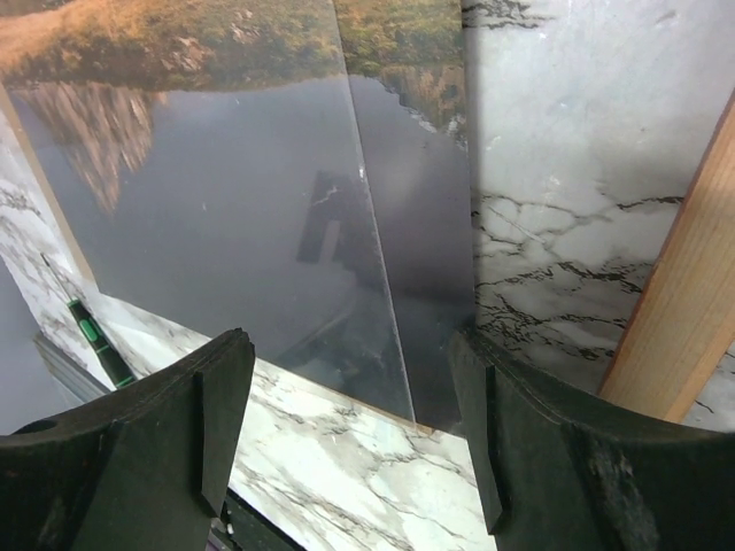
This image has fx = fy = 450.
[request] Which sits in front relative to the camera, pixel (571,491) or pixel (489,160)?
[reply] pixel (571,491)
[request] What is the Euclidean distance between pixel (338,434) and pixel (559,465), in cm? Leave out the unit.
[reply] 18.8
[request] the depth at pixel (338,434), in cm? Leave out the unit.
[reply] 23.9
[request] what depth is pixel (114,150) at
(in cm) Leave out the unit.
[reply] 22.8
